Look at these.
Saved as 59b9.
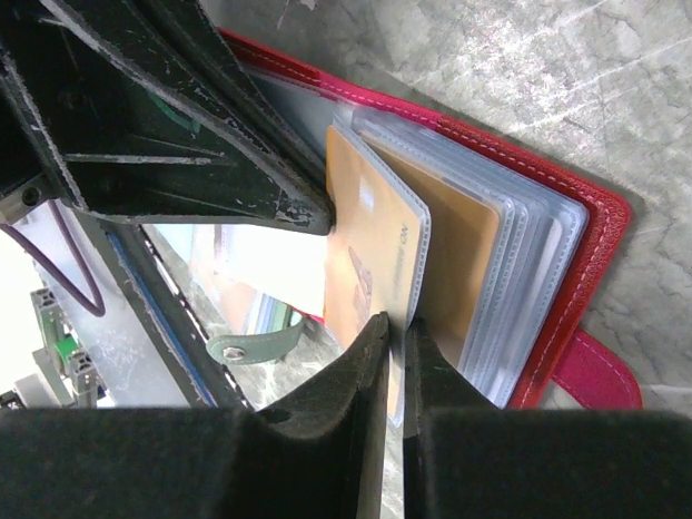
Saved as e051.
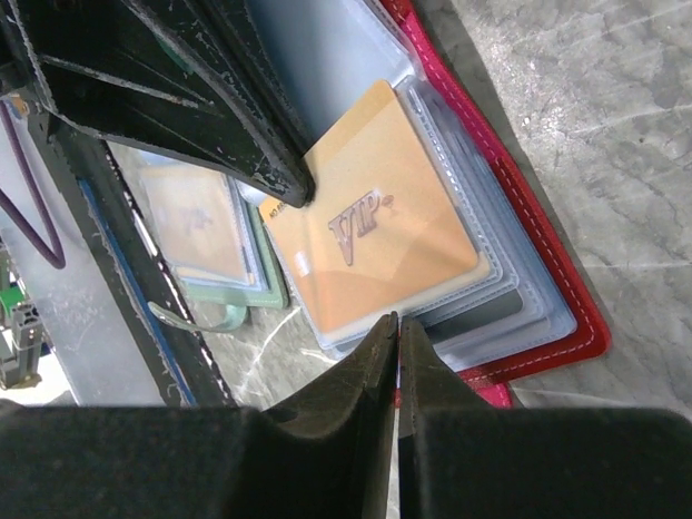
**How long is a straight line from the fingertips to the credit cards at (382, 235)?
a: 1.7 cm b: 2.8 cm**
b

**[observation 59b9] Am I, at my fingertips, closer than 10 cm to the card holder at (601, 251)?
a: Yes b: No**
a

